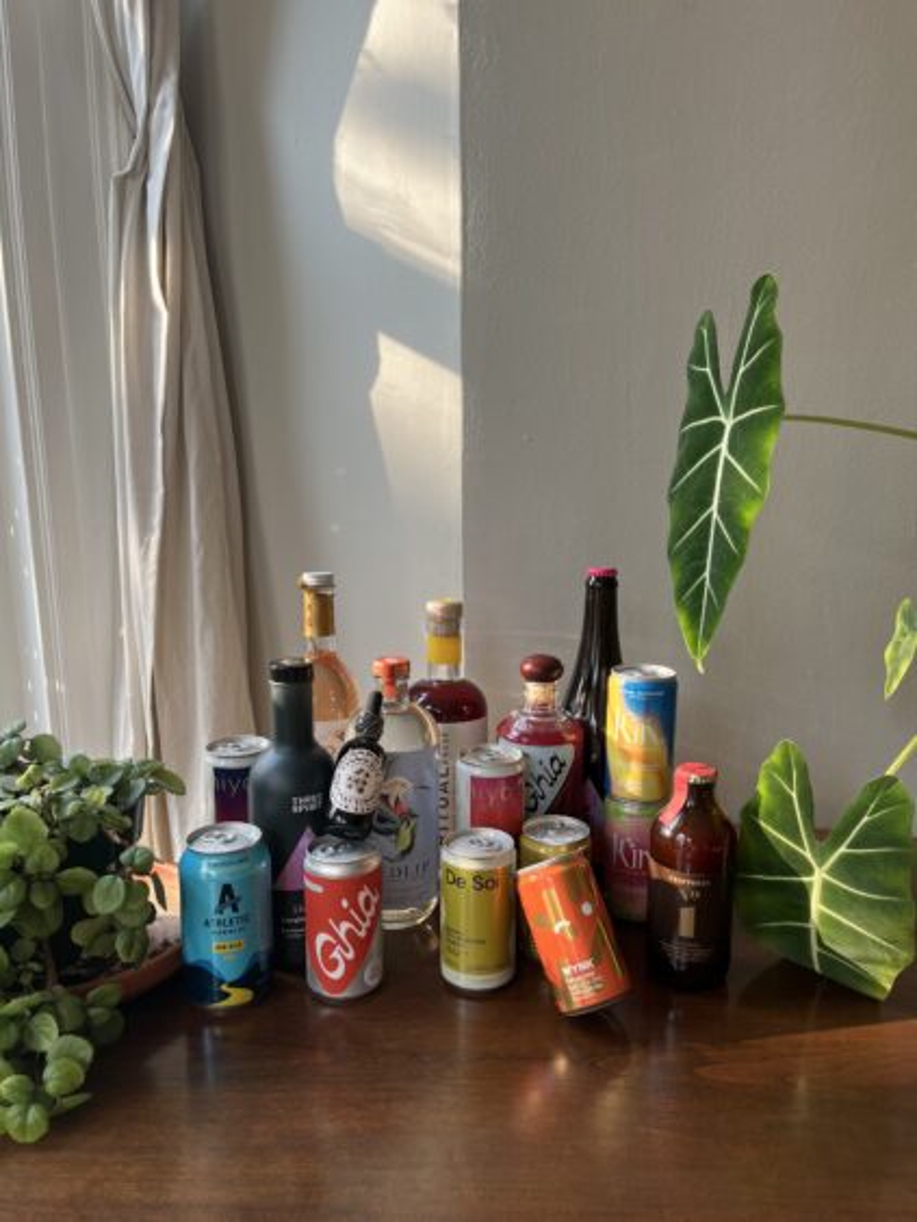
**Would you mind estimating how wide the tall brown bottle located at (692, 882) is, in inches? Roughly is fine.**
2in wide.

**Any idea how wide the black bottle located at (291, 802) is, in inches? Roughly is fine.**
Something like 2in.

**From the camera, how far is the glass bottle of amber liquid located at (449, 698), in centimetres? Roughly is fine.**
Its depth is about 114cm.

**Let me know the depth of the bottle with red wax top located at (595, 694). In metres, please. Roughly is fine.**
1.19m.

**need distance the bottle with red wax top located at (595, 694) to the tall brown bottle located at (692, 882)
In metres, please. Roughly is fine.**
I'd say 0.25m.

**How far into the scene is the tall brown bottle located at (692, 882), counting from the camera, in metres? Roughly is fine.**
Roughly 0.98m from the viewpoint.

